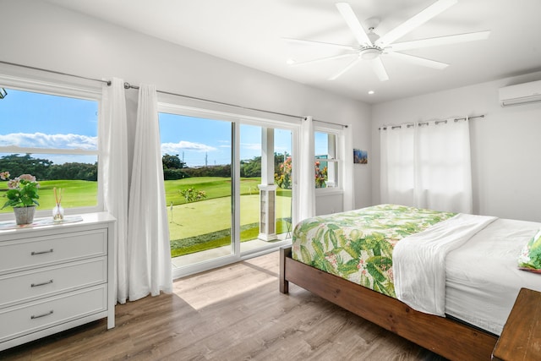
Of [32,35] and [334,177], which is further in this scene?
[334,177]

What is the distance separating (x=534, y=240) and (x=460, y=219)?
1.23 m

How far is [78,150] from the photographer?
2320 mm

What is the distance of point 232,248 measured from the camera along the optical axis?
11.3 ft

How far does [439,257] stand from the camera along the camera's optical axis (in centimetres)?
158

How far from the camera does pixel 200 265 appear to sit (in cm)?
308

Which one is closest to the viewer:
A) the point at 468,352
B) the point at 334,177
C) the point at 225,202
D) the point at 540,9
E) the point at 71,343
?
the point at 468,352

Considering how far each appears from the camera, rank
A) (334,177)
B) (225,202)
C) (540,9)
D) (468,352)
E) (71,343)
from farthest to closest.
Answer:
1. (334,177)
2. (225,202)
3. (540,9)
4. (71,343)
5. (468,352)

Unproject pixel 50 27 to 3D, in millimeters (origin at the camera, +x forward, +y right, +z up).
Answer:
(2133, -1822, 1266)

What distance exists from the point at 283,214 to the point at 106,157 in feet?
8.40

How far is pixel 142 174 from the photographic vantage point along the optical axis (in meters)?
2.44

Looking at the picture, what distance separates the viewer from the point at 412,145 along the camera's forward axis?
15.0 feet

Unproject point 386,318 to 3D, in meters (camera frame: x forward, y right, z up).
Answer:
(1.78, 0.80, -0.95)

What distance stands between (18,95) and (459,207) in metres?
5.55

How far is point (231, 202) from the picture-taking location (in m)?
3.40

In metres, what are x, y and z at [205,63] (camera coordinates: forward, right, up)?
(3.02, -0.76, 1.37)

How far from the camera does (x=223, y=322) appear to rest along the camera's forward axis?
2.06 m

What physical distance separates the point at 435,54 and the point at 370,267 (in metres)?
2.68

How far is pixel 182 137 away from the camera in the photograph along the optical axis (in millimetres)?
3006

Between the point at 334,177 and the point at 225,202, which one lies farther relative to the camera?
the point at 334,177

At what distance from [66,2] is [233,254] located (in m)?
3.00

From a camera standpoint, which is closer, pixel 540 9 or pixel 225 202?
pixel 540 9

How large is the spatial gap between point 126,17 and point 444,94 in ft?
15.3
